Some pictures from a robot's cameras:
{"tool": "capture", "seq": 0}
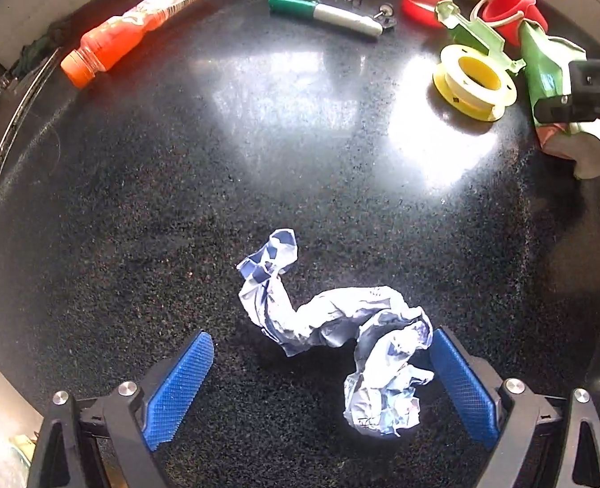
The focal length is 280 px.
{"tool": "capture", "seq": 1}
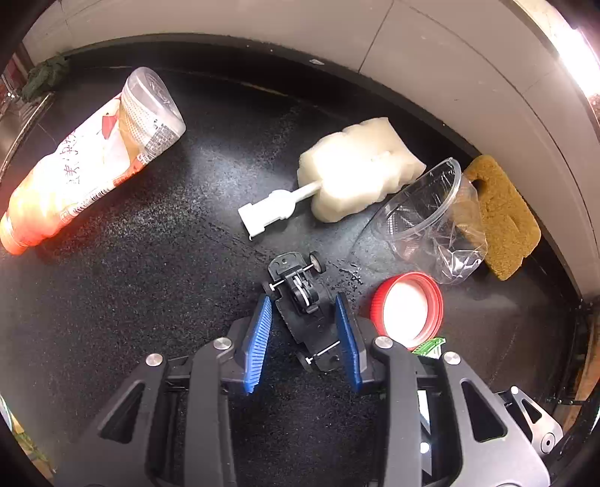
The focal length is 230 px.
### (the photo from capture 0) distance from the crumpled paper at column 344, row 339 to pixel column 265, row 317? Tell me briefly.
roughly 31 millimeters

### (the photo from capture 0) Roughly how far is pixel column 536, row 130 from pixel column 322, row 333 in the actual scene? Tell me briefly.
About 200 millimeters apart.

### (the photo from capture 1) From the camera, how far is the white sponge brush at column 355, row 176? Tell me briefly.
About 126 millimeters from the camera.

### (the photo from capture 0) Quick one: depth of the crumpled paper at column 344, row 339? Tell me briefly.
Depth: 99 millimeters.

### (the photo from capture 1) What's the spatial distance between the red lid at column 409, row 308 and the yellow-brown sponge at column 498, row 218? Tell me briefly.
Roughly 108 millimeters.

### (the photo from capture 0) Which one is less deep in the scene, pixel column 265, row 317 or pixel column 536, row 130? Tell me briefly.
Should be pixel column 265, row 317.

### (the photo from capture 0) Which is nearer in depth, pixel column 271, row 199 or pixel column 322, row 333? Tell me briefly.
Pixel column 322, row 333 is nearer the lens.

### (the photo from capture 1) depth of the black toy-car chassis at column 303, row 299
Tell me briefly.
About 119 millimeters.

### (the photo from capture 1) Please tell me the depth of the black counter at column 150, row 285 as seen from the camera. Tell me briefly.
That's 118 millimeters.

